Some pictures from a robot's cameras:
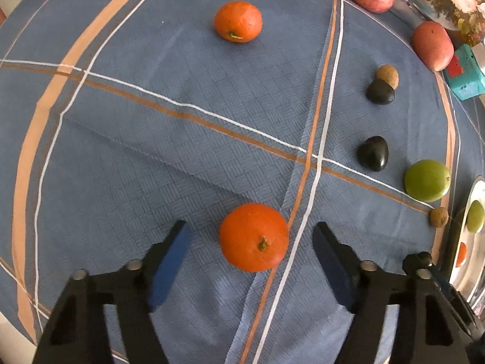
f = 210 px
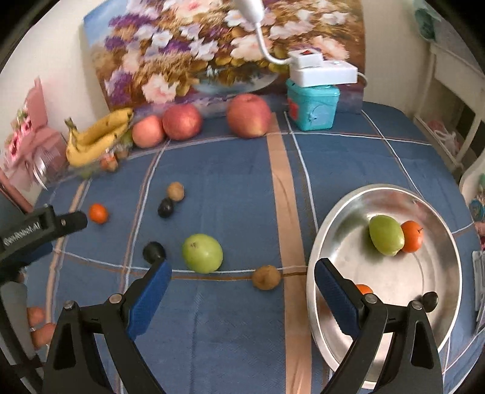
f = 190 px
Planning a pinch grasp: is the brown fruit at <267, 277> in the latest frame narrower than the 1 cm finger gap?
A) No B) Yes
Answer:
A
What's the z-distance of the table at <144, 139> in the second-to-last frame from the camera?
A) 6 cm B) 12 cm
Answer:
B
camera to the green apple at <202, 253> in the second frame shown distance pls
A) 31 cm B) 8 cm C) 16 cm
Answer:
C
